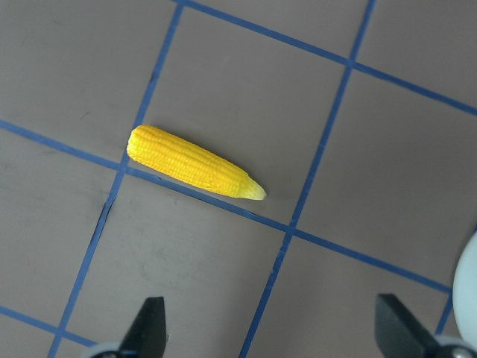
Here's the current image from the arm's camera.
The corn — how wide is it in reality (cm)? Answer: 4.8 centimetres
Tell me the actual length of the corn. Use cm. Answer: 18.4 centimetres
